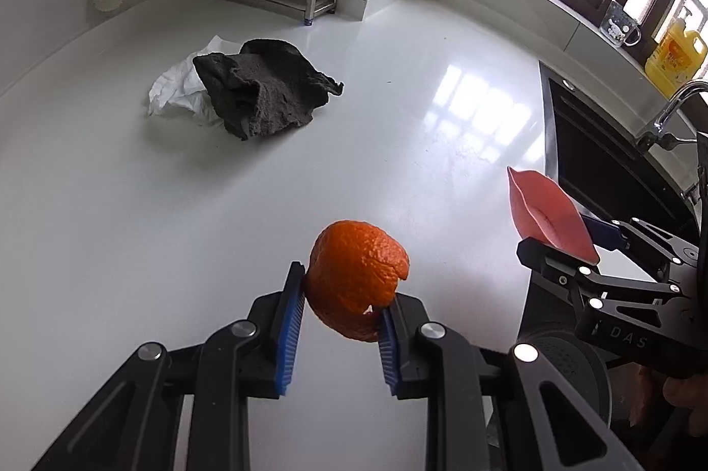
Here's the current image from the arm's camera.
What gripper opening do I need for the orange peel (centimeters)? Round it. Leave out the unit. 3
The orange peel or the dark grey rag: which one is farther away from the camera? dark grey rag
Along the viewing direction, how far away is the crumpled white tissue (centimeters)? Round it. Leave out the unit. 28
